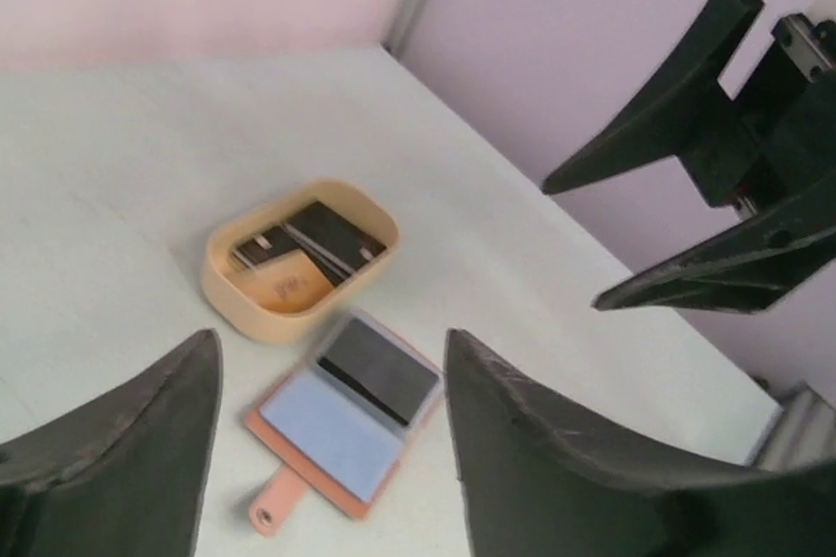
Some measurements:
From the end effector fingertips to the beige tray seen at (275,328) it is 12 in.
